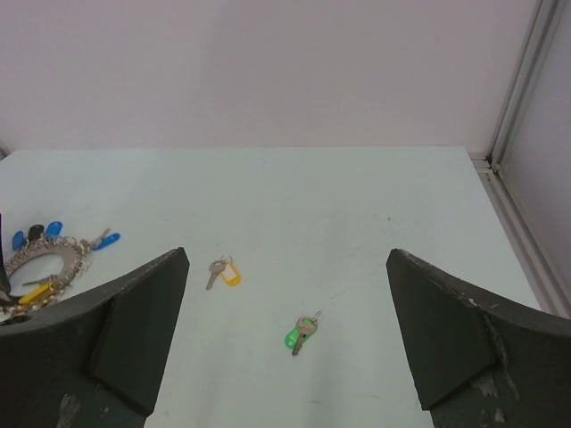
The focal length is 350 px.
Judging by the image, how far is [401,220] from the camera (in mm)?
572

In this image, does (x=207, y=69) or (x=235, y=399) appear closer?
(x=235, y=399)

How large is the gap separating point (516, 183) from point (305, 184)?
39.5 centimetres

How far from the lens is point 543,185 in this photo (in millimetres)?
562

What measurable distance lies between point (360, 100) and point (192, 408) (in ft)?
1.911

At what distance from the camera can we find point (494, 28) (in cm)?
56.7

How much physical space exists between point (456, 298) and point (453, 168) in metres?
0.648

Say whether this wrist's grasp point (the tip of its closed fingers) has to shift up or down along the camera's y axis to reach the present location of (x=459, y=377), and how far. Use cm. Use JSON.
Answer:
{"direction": "down", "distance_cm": 2.4}

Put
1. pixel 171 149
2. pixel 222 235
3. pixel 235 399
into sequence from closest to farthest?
pixel 235 399
pixel 222 235
pixel 171 149

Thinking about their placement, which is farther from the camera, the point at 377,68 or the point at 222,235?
the point at 377,68

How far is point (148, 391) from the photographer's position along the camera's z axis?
109mm

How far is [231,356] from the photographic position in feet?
1.377

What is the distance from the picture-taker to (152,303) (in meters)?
0.112

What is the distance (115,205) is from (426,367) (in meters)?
0.678

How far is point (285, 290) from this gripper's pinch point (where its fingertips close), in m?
0.348

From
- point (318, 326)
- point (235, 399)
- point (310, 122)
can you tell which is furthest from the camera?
point (310, 122)

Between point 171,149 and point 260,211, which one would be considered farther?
point 171,149

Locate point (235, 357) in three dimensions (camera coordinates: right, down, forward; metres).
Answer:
(-0.064, 0.169, 0.418)

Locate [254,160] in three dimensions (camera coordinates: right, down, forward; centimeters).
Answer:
(-7.3, -11.7, 73.9)

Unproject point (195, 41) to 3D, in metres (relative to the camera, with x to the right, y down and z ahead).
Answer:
(-0.173, -0.323, 0.640)

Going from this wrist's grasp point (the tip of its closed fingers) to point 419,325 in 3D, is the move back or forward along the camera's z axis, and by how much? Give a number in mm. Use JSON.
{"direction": "back", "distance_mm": 36}

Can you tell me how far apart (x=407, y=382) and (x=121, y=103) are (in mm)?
746

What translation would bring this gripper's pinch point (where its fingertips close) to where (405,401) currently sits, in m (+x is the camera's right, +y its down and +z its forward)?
(0.124, 0.179, 0.216)

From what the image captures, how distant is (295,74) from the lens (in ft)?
2.159

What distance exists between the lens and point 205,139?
0.782 metres

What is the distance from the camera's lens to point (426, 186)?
632 millimetres

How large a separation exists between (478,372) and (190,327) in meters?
0.428
